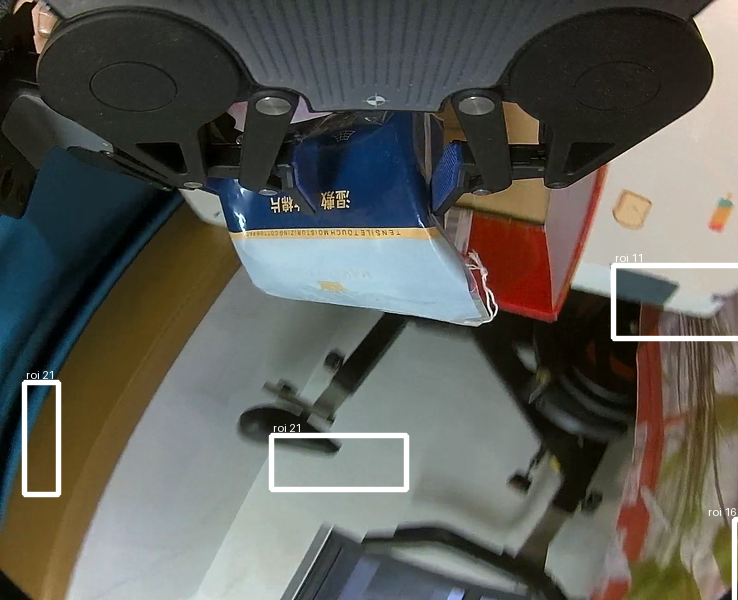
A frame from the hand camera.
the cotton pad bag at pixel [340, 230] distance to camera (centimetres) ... 16.0
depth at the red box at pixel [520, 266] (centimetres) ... 33.1
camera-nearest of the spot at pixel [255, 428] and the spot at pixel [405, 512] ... spot at pixel [255, 428]
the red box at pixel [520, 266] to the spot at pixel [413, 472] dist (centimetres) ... 79.9
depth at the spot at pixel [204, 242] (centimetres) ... 72.3
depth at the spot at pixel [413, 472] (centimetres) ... 90.1
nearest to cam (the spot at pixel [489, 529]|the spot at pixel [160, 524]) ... spot at pixel [160, 524]
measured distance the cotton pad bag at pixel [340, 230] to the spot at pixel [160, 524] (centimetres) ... 92.7
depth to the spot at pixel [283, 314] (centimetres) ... 95.3
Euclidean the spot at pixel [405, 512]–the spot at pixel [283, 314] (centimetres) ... 67.3
